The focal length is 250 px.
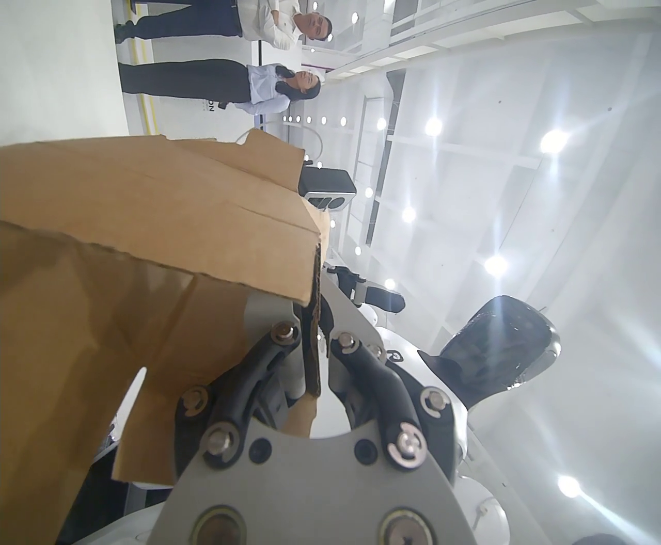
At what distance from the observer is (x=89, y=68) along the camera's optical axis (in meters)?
0.37

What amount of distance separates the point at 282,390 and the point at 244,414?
0.03 m

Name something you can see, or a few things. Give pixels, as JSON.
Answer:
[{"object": "carton", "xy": [154, 216]}]

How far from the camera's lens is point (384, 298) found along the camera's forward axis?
25.4 cm

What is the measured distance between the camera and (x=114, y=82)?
46.7 centimetres

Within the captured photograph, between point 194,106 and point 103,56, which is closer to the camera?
point 103,56

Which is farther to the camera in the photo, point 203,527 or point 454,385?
point 454,385

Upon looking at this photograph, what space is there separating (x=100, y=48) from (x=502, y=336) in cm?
96.4

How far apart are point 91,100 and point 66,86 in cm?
8.1

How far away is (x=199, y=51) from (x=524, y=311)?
128.27 inches

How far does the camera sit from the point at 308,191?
0.712 feet

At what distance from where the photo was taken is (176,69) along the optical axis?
1.59m

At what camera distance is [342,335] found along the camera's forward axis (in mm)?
90

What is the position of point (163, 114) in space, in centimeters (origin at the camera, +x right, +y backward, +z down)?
(-148.2, -231.0, -158.1)

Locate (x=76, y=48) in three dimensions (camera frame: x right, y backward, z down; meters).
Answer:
(-0.371, -0.330, -0.354)

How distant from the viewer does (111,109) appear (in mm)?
459

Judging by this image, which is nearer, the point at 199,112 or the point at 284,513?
the point at 284,513

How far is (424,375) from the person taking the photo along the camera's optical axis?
477 mm
